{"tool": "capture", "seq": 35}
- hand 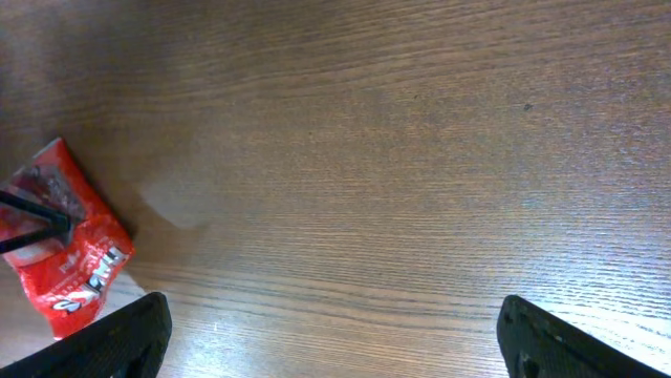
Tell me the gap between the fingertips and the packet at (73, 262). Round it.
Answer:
around 0.29m
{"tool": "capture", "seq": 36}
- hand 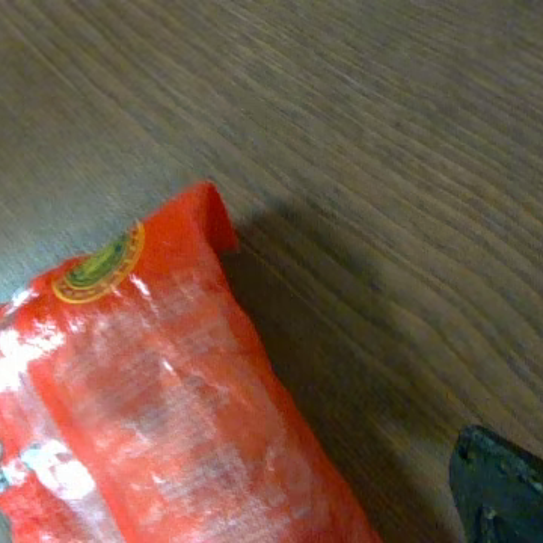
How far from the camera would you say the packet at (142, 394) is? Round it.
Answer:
around 0.11m
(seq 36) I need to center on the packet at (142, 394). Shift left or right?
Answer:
left
